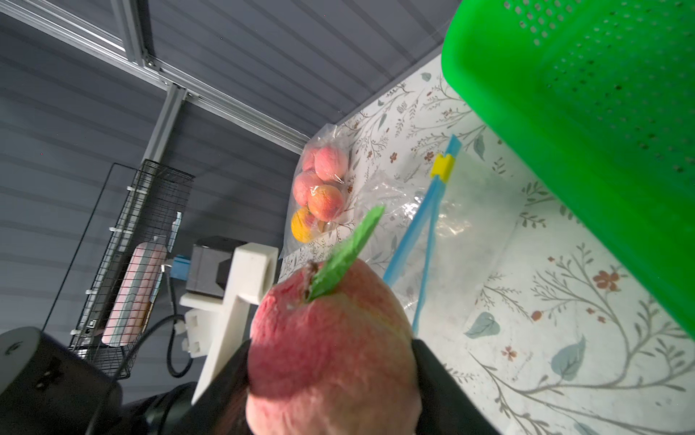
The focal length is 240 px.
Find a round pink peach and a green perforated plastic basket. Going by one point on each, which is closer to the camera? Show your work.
Round pink peach: at (331, 159), depth: about 47.7 cm
Green perforated plastic basket: at (575, 74), depth: about 21.4 cm
Compare the depths: 21.4 < 47.7
Answer: green perforated plastic basket
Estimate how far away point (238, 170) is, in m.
0.70
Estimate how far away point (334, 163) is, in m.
0.48
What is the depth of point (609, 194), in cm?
11.5
